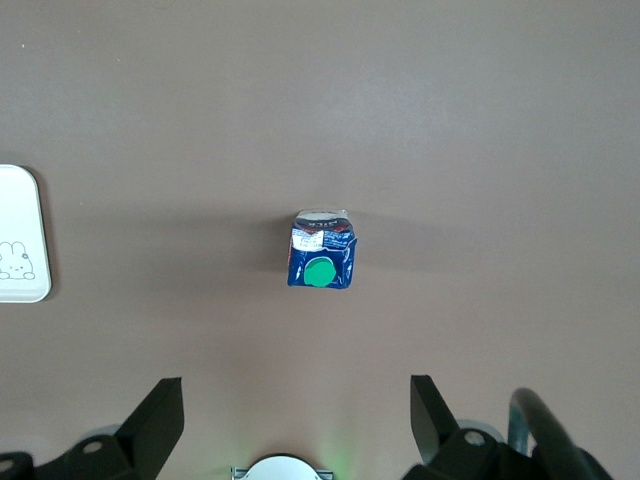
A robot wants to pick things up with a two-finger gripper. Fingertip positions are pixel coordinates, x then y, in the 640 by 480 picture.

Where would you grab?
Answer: [[282, 251], [362, 259]]

